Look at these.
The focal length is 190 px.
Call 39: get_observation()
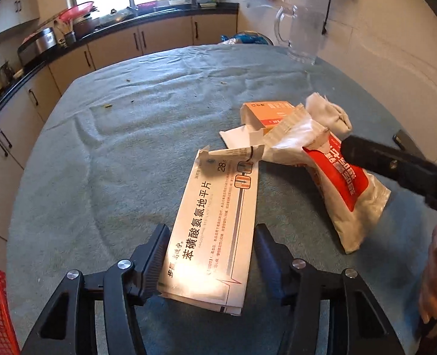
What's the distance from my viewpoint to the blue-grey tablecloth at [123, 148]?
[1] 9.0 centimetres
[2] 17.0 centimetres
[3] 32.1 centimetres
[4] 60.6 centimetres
[2]
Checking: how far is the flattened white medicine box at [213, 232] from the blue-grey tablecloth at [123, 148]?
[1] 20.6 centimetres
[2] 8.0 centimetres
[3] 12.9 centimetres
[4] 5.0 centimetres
[3]
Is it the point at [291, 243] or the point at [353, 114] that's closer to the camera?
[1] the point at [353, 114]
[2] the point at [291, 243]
[2]
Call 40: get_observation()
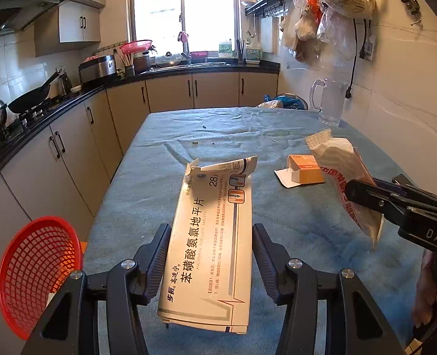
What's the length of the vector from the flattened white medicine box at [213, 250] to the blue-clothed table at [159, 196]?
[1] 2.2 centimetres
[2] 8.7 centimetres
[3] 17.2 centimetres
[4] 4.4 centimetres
[3]
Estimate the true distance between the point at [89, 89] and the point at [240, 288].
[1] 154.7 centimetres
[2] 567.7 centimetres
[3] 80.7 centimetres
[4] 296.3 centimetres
[1]
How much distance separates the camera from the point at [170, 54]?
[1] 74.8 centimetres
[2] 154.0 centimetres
[2]
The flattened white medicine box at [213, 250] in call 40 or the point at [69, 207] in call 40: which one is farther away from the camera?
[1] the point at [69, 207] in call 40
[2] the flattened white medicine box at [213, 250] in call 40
[1]
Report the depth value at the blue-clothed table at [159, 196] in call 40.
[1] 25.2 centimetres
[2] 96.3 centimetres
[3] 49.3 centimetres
[1]
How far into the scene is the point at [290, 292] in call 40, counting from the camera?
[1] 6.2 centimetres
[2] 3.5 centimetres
[1]
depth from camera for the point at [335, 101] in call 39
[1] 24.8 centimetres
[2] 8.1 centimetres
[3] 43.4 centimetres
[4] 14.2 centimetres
[1]
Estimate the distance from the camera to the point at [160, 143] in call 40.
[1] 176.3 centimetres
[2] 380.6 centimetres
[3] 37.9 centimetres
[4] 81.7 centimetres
[3]
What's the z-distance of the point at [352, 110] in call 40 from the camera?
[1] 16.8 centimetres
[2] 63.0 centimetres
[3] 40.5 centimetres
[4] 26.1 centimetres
[2]
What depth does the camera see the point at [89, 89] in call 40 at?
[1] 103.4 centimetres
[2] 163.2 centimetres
[1]
